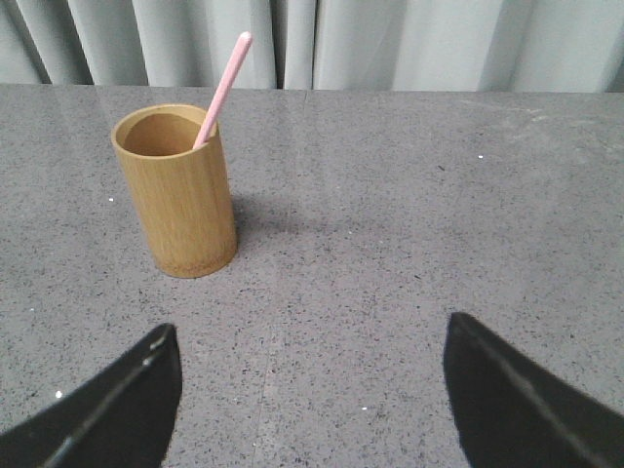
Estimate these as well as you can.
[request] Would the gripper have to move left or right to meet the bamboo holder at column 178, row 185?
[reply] I'm going with left.
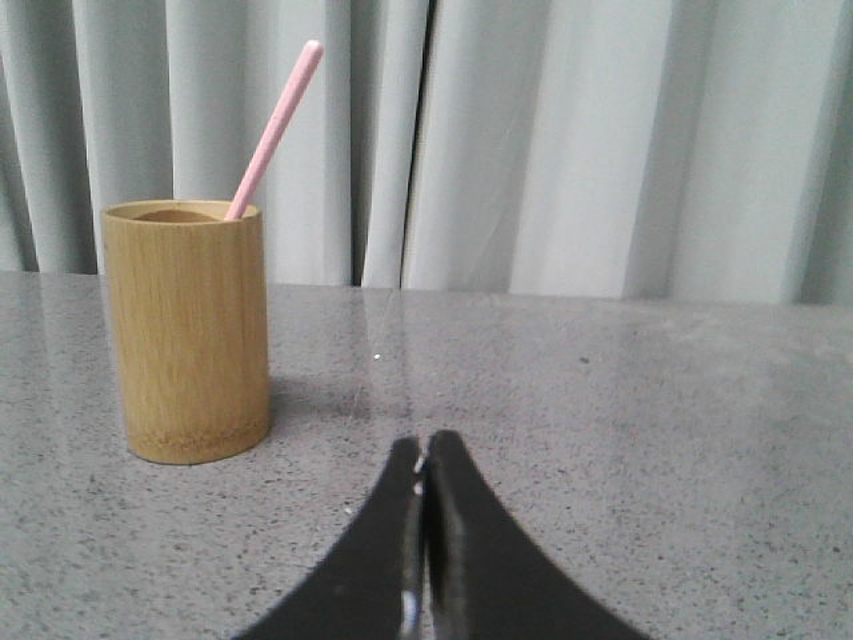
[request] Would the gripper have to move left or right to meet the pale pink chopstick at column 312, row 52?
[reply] I'm going with left.
